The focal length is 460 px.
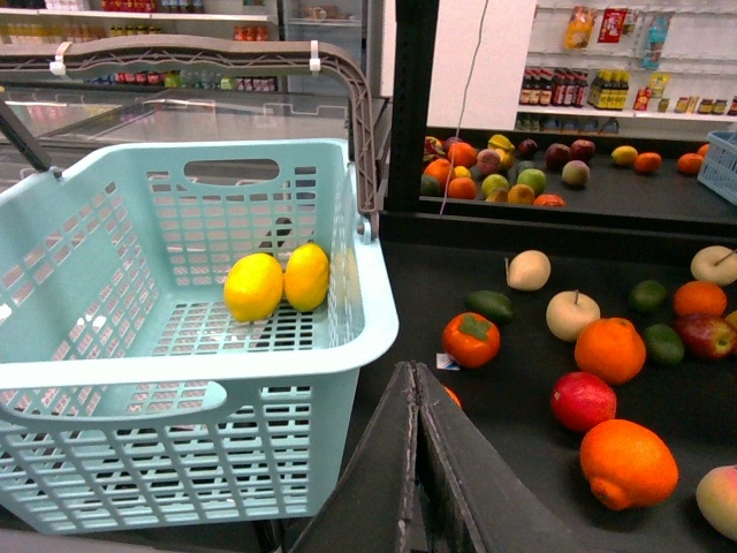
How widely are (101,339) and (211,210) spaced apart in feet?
0.60

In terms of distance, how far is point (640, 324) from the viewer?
0.82 meters

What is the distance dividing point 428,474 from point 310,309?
0.47 metres

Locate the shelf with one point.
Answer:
[507,432]

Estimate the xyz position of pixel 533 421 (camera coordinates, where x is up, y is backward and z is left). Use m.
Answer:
(-0.190, -0.618, -0.225)

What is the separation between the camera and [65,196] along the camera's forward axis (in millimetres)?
409

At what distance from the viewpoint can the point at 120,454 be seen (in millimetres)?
262

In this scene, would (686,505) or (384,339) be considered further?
(686,505)

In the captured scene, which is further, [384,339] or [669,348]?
[669,348]

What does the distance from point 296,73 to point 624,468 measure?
1.647ft

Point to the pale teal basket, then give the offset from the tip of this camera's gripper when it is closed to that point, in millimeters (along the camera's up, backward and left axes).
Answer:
(347, 347), offset (-11, -119, 19)

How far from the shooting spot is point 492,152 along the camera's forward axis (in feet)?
4.78

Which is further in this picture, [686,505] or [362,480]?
[686,505]

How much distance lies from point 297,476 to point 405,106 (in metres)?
0.80

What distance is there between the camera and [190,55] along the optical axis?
0.29 meters

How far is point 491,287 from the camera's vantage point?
910 mm

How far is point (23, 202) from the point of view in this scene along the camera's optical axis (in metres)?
0.36

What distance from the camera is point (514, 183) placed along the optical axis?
4.643 ft

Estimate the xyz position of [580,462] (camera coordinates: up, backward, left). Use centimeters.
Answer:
(-21.2, -53.2, -24.9)
